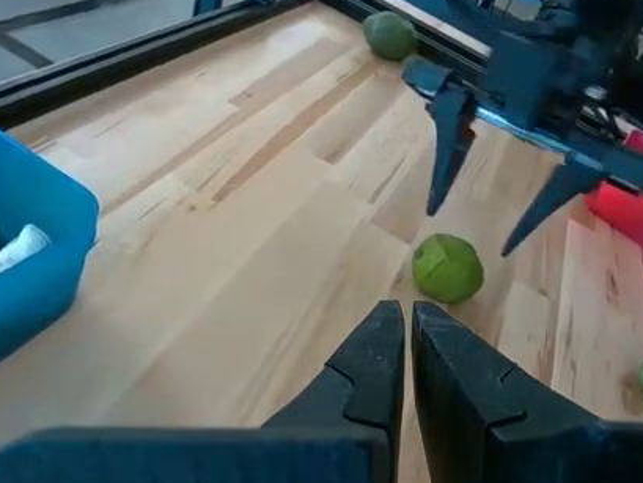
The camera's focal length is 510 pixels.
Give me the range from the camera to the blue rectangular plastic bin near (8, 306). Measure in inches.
Maybe 9.0 inches.

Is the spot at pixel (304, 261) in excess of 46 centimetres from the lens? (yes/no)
No.

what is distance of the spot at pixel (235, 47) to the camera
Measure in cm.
It's about 53.3 centimetres away.

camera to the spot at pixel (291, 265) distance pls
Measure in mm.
350 millimetres from the camera.

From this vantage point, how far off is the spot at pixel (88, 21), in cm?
It's about 215.9 centimetres away.

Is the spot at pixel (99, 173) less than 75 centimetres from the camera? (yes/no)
Yes.

